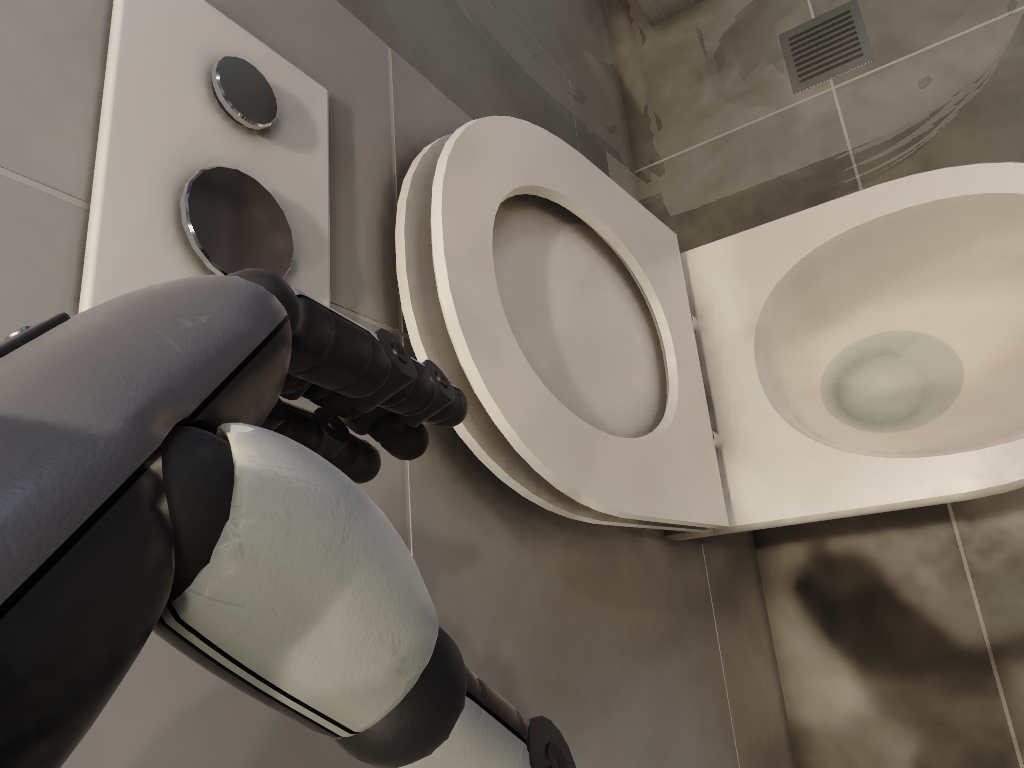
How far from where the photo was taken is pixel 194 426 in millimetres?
81

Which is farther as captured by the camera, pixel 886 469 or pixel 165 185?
pixel 886 469

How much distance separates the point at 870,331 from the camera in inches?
38.23

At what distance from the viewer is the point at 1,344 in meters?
0.074

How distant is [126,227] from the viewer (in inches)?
13.76

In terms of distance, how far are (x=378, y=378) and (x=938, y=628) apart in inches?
45.16

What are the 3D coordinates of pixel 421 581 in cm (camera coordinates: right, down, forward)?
(-1.1, 2.5, 9.0)

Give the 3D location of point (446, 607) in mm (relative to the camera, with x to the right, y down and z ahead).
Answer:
(-45, 155, 493)

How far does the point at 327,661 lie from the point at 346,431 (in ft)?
0.356

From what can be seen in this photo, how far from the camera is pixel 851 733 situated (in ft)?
3.468

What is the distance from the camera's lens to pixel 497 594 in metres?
0.547

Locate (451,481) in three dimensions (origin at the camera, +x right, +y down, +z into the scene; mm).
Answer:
(-45, 73, 533)

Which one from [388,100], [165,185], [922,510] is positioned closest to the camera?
[165,185]

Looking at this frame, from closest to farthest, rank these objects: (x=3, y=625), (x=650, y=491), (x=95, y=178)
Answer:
1. (x=3, y=625)
2. (x=95, y=178)
3. (x=650, y=491)

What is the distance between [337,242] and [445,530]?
0.216m

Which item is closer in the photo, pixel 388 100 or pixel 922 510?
pixel 388 100

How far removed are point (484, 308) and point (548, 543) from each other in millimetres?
235

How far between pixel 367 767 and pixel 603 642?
12.45 inches

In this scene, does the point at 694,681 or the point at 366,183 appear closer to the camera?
the point at 366,183

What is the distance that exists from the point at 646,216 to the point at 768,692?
0.727 m

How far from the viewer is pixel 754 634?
1.069m

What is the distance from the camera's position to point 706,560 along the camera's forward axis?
96.9cm

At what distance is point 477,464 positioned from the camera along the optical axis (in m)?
0.567
